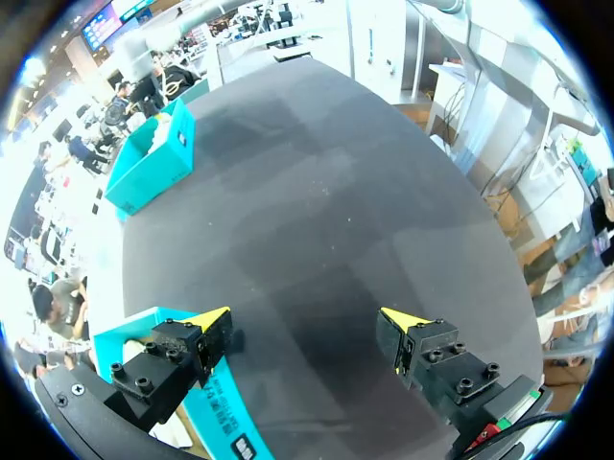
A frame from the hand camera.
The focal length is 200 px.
The estimated distance from the surface at [357, 376] to the dark table at [317, 192] is 35cm.
The depth of the dark table at [317, 192] is 41cm.
The surface at [432, 157] sits 40cm from the camera.
The vector from the surface at [409, 224] to the surface at [432, 157] has a length of 21cm.
The distance from the surface at [200, 240] to the surface at [308, 197] is 26cm.
